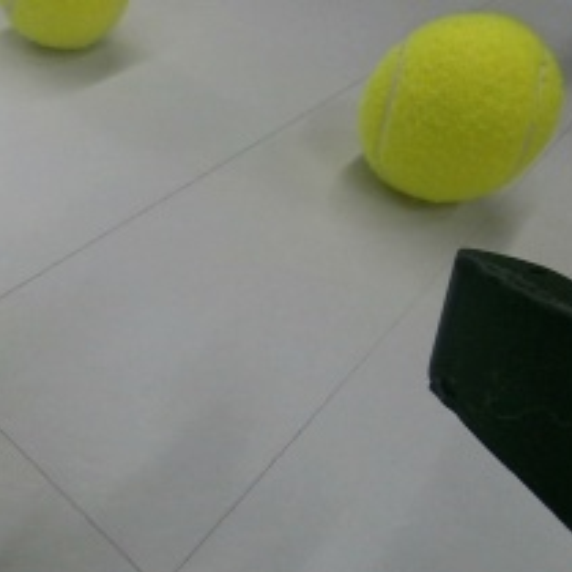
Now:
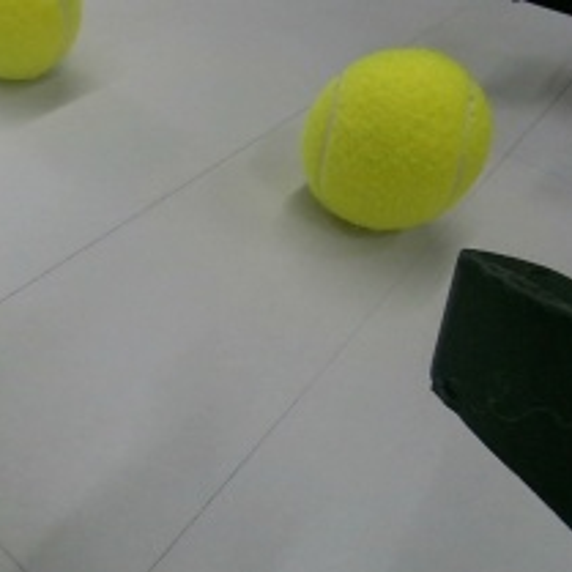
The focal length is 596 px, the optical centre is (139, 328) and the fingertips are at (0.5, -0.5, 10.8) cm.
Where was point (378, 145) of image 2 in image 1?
[443, 112]
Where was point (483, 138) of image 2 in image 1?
[553, 104]
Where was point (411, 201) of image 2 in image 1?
[476, 170]
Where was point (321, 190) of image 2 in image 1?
[379, 160]
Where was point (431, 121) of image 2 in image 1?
[500, 86]
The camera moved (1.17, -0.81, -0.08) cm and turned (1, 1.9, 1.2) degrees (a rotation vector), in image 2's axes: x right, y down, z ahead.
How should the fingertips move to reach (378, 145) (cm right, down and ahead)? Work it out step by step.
Match in image 1: (443, 112)
Lens distortion: small
Without the rotation = (443, 112) rotated by (-1, -1.9, -1.2) degrees = (412, 121)
Shift in x = 412 − 378 = 34 px
Pixels from centre = 412 − 139 = 273 px
Depth = (focal length × move right − pixels from centre × move ahead) / shift = (596 × 1.17 − 273 × (-0.08)) / 34 = (697.32 − (-21.84)) / 34 = 719.16 / 34 = 21.2 cm
Right of the camera = (x − centre x) × depth / focal length = (378 − 139) × 21.2 / 596 = 8.5 cm
Down from the camera = (y − centre y) × depth / focal length = (145 − 328) × 21.2 / 596 = -6.5 cm
Offset = (right, down, depth) − fingertips = (8.5, -6.5, 21.2) − (0.5, -0.5, 10.8) = (8.0, -6.0, 10.4) cm
Is that point where the fingertips would close? no
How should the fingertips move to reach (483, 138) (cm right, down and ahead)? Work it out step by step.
Match in image 1: (553, 104)
Lens distortion: small
Without the rotation = (553, 104) rotated by (-1, -1.9, -1.2) degrees = (517, 112)
Shift in x = 517 − 483 = 34 px
Pixels from centre = 517 − 139 = 378 px
Depth = (focal length × move right − pixels from centre × move ahead) / shift = (596 × 1.17 − 378 × (-0.08)) / 34 = (697.32 − (-30.24)) / 34 = 727.56 / 34 = 21.4 cm
Right of the camera ≈ 12.5 cm
Down from the camera ≈ -6.9 cm
Offset = (right, down, depth) − fingertips = (12.5, -6.9, 21.4) − (0.5, -0.5, 10.8) = (12.0, -6.4, 10.6) cm
Is that point where the fingertips would close? no
